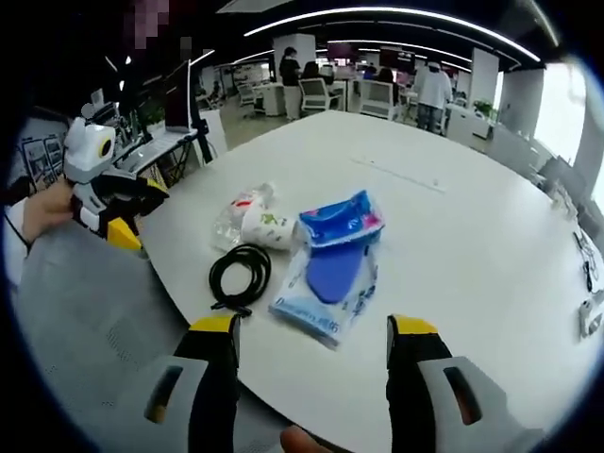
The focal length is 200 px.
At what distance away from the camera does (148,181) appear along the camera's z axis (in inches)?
9.70

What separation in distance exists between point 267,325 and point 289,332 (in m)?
0.03

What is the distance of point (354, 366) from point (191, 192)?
1.925ft

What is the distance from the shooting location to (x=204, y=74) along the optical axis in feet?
12.17

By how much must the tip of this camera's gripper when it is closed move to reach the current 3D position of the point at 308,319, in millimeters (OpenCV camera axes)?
(-14, 58, 107)

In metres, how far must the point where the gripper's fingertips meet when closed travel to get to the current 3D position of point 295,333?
0.14

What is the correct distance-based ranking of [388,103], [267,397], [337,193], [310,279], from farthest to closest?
1. [388,103]
2. [337,193]
3. [310,279]
4. [267,397]

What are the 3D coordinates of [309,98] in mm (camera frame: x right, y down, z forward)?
(-18, -1943, 2505)

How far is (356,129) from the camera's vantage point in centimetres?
77.9

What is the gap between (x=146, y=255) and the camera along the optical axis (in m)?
0.36

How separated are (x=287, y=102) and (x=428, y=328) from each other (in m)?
3.81

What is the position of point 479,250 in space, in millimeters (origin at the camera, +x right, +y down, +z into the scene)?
(354, 44, 305)

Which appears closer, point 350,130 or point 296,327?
point 296,327

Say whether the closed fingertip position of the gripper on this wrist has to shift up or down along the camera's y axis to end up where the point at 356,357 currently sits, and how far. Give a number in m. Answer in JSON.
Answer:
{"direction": "down", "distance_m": 0.107}

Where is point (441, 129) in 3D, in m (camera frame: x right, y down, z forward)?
(1.854, -1.418, 2.123)

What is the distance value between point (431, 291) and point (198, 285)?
0.39 m

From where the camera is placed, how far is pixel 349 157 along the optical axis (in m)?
0.58

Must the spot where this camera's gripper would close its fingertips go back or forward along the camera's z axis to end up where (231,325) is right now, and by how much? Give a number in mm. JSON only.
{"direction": "back", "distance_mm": 41}

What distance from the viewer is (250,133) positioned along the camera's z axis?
9.799 feet

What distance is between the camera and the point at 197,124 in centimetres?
59.3

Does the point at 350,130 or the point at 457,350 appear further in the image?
the point at 350,130

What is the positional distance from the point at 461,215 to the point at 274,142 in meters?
0.67

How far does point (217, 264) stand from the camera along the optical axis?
12.42 inches

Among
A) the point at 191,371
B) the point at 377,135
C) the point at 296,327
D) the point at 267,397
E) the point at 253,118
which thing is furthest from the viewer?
the point at 253,118

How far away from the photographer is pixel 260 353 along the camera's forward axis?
0.22 metres

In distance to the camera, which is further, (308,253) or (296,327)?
(308,253)

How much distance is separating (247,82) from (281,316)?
599.7cm
